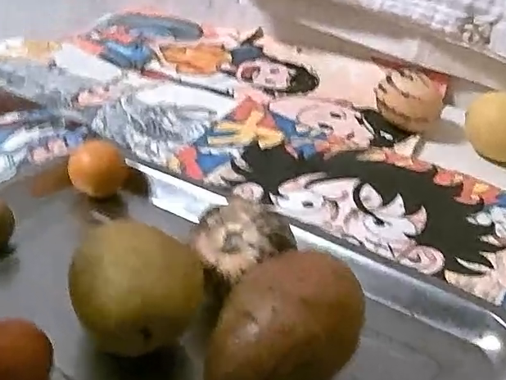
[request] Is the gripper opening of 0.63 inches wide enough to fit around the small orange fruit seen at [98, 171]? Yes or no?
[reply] no
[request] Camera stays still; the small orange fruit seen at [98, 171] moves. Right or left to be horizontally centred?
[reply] right
